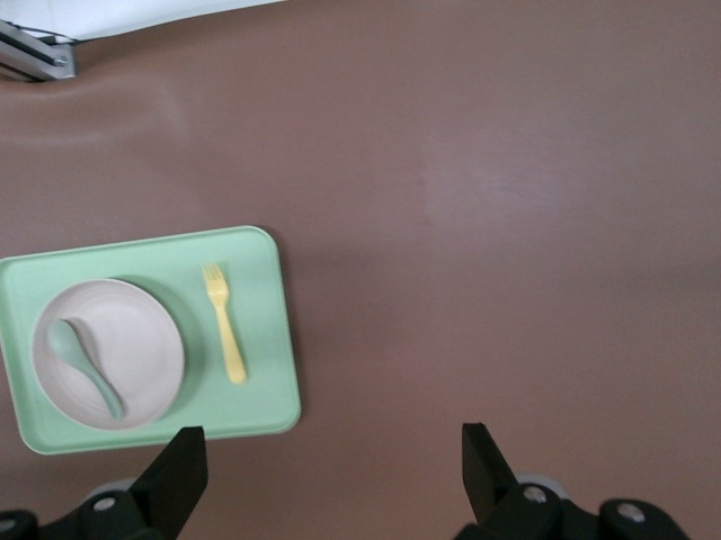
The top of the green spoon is 3.3 centimeters above the work surface.
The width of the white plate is 18.7 centimeters.
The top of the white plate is 2.1 centimeters above the work surface.
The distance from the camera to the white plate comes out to 56.3 centimeters.
